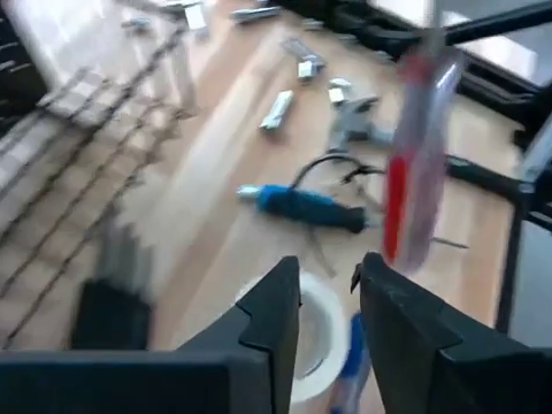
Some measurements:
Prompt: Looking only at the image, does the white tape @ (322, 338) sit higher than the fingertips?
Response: no

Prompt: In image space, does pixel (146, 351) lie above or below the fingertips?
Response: below

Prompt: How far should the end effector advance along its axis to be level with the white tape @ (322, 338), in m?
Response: approx. 0.214m

